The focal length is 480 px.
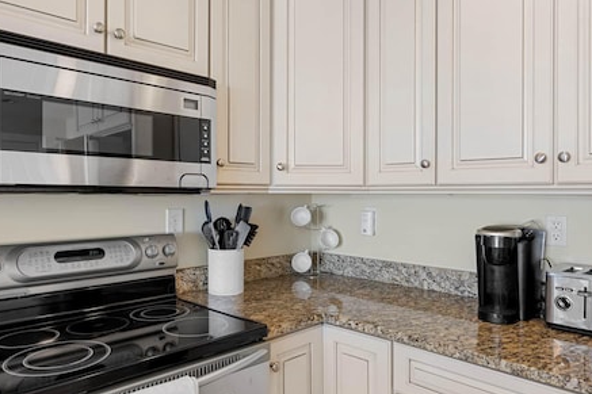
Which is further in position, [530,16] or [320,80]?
[320,80]

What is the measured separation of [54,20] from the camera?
4.28 feet

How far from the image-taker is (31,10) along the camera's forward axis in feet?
4.12

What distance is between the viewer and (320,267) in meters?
2.48

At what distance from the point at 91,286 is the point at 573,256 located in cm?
169

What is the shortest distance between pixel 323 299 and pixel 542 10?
4.11ft

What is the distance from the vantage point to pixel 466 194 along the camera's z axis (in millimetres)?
1851

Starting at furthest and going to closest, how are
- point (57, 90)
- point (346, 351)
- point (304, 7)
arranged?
point (304, 7) > point (346, 351) > point (57, 90)

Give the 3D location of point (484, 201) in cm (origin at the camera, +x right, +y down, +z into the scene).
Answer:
(75, 1, 192)

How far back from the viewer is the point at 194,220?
6.59ft

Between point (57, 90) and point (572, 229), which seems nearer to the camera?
point (57, 90)

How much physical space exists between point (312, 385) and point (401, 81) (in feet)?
3.82

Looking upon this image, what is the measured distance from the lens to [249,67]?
1.88m

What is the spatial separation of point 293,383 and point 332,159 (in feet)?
2.85

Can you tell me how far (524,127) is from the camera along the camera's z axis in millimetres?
1510

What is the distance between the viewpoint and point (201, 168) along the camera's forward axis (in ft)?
5.41

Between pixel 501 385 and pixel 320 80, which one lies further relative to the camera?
pixel 320 80

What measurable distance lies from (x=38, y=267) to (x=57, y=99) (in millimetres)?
587

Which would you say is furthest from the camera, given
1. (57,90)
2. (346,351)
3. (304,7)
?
(304,7)

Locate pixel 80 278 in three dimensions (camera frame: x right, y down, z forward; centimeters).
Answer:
(-74, 28, 163)

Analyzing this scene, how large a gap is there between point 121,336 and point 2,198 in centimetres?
59

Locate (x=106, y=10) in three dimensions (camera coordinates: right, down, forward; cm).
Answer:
(-58, -57, 142)

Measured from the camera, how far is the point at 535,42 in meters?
1.47
